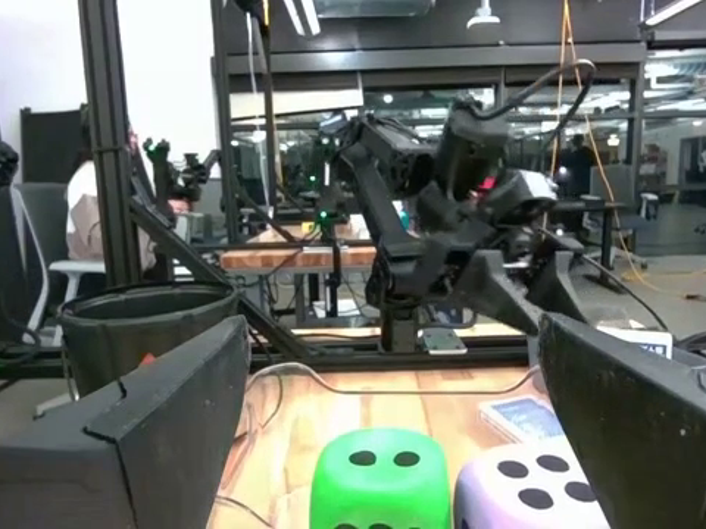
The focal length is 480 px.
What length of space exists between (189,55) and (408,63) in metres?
1.670

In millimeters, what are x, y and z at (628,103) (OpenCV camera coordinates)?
(2402, -1402, 4074)

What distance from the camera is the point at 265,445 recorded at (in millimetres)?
460

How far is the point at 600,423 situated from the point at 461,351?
553 mm

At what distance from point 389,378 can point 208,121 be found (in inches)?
133.89

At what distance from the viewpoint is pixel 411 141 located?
0.588 metres

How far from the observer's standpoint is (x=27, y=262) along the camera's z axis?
2.667 m

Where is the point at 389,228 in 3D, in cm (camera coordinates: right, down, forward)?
(4.8, -4.8, 63.4)

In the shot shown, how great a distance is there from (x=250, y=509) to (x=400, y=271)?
320mm

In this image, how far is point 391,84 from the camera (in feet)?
12.545

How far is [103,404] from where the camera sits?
0.067m

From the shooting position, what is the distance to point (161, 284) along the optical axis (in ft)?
1.879

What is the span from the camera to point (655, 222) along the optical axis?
4.403 metres

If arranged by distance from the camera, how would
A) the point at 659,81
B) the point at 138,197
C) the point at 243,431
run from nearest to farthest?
the point at 243,431
the point at 138,197
the point at 659,81

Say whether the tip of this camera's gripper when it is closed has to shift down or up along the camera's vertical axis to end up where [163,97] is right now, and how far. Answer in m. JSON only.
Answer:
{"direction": "up", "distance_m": 1.259}

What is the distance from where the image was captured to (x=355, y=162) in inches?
28.07

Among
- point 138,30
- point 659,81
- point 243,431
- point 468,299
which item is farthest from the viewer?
point 659,81

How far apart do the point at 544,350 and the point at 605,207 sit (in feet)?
14.064

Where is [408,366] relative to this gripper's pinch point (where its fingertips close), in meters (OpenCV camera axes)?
(0.059, 0.114, 0.509)

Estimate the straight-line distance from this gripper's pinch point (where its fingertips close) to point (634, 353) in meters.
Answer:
0.046

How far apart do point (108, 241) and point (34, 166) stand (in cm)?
362.0

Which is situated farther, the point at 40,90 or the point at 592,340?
the point at 40,90

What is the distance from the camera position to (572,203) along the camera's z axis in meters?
3.853

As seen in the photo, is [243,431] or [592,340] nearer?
[592,340]

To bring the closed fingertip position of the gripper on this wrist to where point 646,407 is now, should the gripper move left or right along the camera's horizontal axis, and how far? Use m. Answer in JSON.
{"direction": "right", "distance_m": 0.033}

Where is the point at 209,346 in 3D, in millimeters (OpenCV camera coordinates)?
(-26, 15, 88)

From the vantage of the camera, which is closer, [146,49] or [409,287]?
[409,287]
